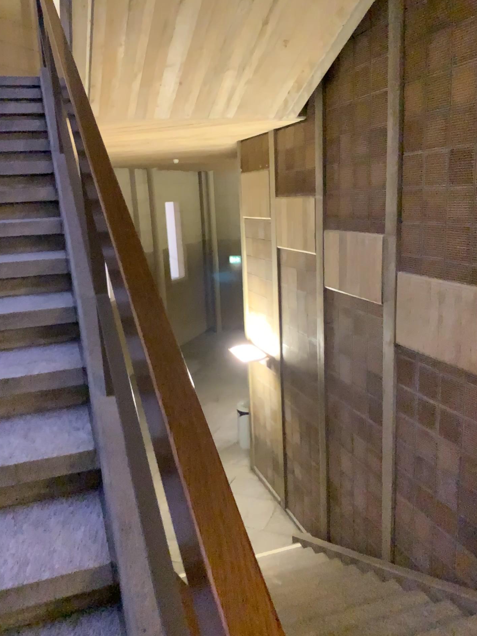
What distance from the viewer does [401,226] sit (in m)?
4.17

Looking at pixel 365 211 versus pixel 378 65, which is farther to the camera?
pixel 365 211

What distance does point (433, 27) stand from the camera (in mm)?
3588

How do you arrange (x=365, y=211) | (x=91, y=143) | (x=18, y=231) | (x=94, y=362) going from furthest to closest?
(x=365, y=211), (x=18, y=231), (x=94, y=362), (x=91, y=143)

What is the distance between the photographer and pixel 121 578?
1.27 metres

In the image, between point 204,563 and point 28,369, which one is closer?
point 204,563

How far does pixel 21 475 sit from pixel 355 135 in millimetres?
3978

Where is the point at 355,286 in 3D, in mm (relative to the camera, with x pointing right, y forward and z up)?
(1061, 4861, 281)

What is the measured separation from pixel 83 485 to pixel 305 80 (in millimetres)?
4246

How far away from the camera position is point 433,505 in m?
4.17

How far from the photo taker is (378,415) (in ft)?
15.9

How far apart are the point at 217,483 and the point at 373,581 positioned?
472 centimetres

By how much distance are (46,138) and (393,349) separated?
3.08 m

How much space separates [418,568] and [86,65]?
4790mm

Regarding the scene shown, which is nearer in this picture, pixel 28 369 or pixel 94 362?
pixel 94 362

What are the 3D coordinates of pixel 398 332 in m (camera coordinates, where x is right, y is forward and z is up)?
(1.30, 4.36, -0.12)

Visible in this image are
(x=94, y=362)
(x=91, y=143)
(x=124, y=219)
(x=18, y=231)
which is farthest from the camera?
(x=18, y=231)

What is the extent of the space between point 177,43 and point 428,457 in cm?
371

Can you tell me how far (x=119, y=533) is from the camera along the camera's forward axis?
4.31 feet

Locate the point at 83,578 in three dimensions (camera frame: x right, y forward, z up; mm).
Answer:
(-396, 1382, -669)

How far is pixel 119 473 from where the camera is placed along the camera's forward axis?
131cm

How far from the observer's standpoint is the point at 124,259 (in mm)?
866

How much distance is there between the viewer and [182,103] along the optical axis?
15.7 ft
